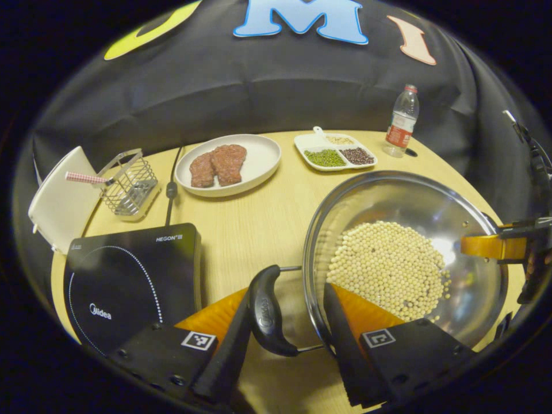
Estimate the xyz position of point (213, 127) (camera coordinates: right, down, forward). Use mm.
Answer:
(-176, -251, 447)

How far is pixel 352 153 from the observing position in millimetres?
357

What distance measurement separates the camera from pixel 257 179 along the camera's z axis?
0.931 ft

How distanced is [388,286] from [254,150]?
1.250ft

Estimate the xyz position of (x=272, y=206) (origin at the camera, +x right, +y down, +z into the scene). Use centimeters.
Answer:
(-0.6, -0.1, 27.7)

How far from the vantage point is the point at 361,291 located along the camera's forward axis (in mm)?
163

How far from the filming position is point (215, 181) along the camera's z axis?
1.080 ft

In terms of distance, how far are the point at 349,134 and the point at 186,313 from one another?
0.570 m

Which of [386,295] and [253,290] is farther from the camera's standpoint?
[386,295]

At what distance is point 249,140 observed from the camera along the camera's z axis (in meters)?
0.407

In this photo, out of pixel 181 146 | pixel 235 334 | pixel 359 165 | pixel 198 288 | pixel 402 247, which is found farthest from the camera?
pixel 181 146

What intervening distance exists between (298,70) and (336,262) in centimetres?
48.7

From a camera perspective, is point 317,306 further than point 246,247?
No

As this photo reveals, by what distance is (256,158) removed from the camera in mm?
373

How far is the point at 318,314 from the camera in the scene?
0.103 m

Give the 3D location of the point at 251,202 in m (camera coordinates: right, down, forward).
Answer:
(-0.038, -0.008, 0.285)

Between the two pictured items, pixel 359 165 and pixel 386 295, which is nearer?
pixel 386 295

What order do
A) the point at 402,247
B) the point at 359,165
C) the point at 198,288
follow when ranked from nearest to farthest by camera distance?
the point at 198,288 < the point at 402,247 < the point at 359,165

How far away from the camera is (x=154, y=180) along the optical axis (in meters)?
0.310

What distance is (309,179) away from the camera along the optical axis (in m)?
0.318

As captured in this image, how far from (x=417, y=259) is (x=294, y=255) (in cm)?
16.6

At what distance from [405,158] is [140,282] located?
22.37 inches

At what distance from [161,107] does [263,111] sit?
0.292 metres
